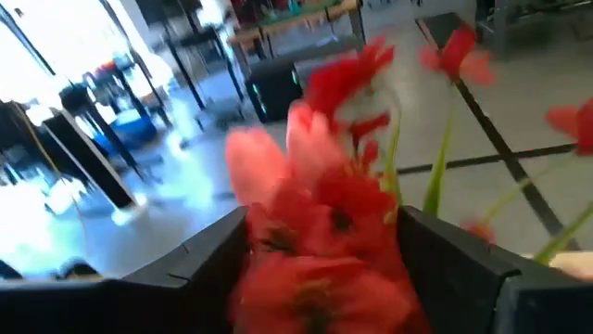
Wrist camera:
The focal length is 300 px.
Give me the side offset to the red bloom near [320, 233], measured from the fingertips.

Left 5 mm

